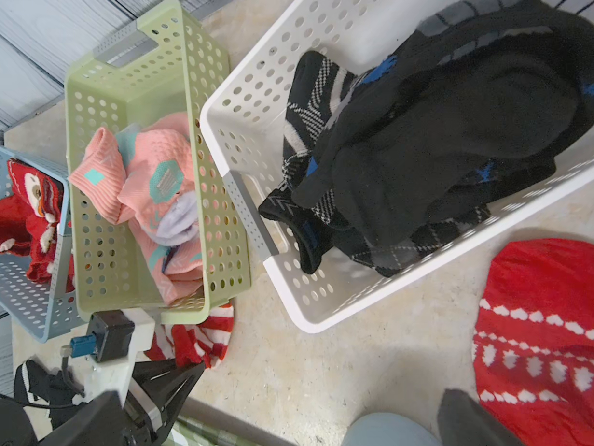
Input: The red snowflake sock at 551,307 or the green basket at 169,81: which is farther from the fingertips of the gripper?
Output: the green basket
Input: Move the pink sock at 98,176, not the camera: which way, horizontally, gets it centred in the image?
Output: right
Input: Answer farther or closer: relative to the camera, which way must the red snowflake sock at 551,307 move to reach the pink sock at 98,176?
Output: farther
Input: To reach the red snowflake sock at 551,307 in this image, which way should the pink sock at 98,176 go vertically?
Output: down
